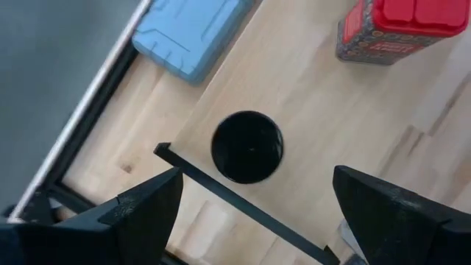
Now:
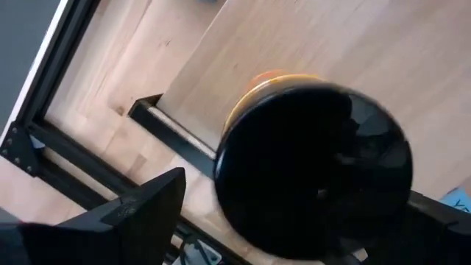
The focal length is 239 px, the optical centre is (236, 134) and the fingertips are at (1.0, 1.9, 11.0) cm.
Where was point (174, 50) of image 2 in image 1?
[171, 119]
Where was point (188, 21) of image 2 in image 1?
[182, 97]
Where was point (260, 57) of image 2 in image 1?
[235, 108]
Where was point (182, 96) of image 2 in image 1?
[185, 141]
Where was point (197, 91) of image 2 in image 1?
[195, 137]
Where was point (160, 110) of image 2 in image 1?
[172, 150]
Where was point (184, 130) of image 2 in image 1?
[188, 163]
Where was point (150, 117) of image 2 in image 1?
[168, 154]
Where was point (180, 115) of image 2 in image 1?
[184, 154]
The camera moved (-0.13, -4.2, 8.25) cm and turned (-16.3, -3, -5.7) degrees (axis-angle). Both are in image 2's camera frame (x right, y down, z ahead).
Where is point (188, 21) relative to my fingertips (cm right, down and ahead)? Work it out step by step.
Match in image 1: (182, 97)
Lens distortion: small
Without the rotation = (182, 97) rotated by (16.3, 3, 5.7) degrees = (198, 18)
Shift in x = 198 − 188 = 10 px
Pixels from centre = 198 − 236 = -38 px
Depth = (focal length × move right − pixels from centre × move ahead) / shift = (239 × (-0.13) − (-38) × 8.25) / 10 = (-31.07 − (-313.5)) / 10 = 282.43 / 10 = 28.2 cm
Right of the camera ≈ -5.8 cm
Down from the camera ≈ -13.5 cm
Offset = (right, down, depth) − fingertips = (-5.8, -13.5, 28.2) − (1.0, 1.9, 11.0) = (-6.8, -15.4, 17.2) cm
Between the fingers? no
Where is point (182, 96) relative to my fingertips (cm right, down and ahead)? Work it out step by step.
Match in image 1: (185, 141)
Lens distortion: small
Without the rotation = (185, 141) rotated by (16.3, 3, 5.7) degrees = (199, 67)
Shift in y = 67 − 96 = -29 px
Pixels from centre = 67 − 134 = -67 px
Depth = (focal length × move down − pixels from centre × move ahead) / shift = (239 × (-4.2) − (-67) × 8.25) / (-29) = (-1003.8 − (-552.75)) / (-29) = -451.05 / (-29) = 15.6 cm
Right of the camera = (x − centre x) × depth / focal length = (182 − 236) × 15.6 / 239 = -3.5 cm
Down from the camera = (y − centre y) × depth / focal length = (96 − 134) × 15.6 / 239 = -2.5 cm
Offset = (right, down, depth) − fingertips = (-3.5, -2.5, 15.6) − (1.0, 1.9, 11.0) = (-4.5, -4.4, 4.6) cm
Between the fingers? no
